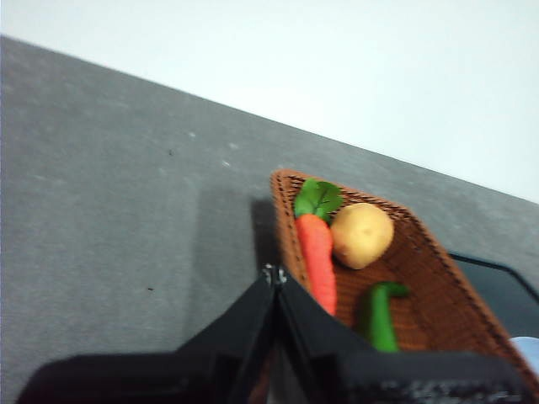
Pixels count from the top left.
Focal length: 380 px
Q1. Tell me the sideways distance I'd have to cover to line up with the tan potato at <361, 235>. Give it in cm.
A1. 8.4 cm to the right

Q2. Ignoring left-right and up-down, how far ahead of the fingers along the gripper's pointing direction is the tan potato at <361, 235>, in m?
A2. 0.223 m

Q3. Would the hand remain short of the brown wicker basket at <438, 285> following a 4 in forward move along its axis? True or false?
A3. true

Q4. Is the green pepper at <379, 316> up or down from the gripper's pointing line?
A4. down

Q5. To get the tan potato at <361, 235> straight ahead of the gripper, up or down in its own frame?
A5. down

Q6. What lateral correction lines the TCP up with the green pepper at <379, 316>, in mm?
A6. 84 mm to the right

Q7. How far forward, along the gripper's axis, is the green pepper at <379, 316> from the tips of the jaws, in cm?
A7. 14.2 cm

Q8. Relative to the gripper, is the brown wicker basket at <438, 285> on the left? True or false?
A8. false

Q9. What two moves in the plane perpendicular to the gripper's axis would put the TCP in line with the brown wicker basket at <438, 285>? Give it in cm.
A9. 16.2 cm to the right, 14.0 cm down

